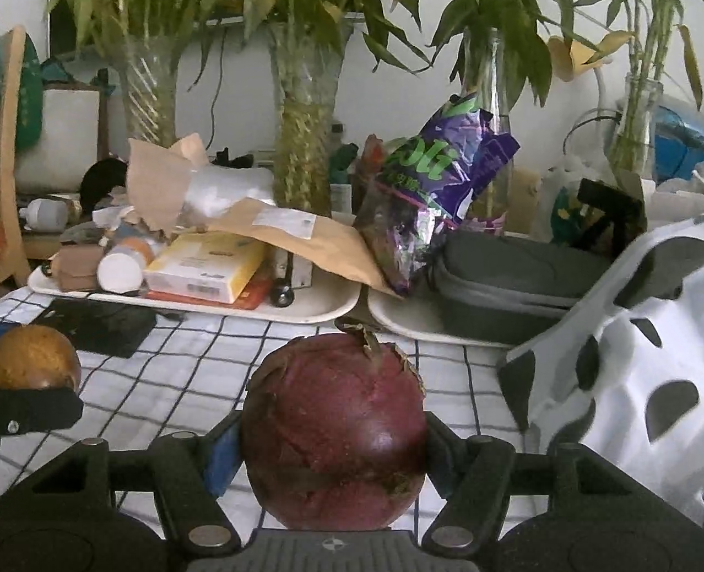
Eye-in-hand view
**Quick one: depth of the spotted fabric at (x=669, y=376)? [centimetres]**
21.7

**Give the depth of pixel (x=47, y=145) relative to the camera. [centimetres]**
75.0

**How far is the spotted fabric at (x=669, y=376) away from pixel (x=47, y=145)? [centimetres]**
115.4

**What's the camera's distance to the purple fruit at (x=335, y=431)? [centimetres]**
10.2

**Give me the range from the camera to pixel (x=128, y=269). [centimetres]**
39.5

**What depth would a depth sensor at the camera report for pixel (x=48, y=204)? [centimetres]**
75.6

